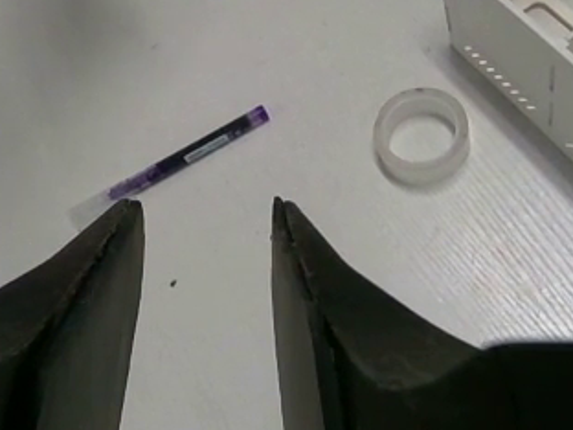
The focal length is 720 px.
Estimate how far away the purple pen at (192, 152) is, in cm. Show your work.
Real size ≈ 14.4 cm
Opposite edges: (74, 219), (268, 110)
Size in pixels = √((268 − 74)² + (219 − 110)²) = 223 px
Depth = focal length × real size / size in pixels = 720 × 14.4 / 223 = 46.5 cm
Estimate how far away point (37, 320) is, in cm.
8.4
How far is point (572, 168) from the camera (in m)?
0.372
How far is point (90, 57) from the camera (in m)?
0.525
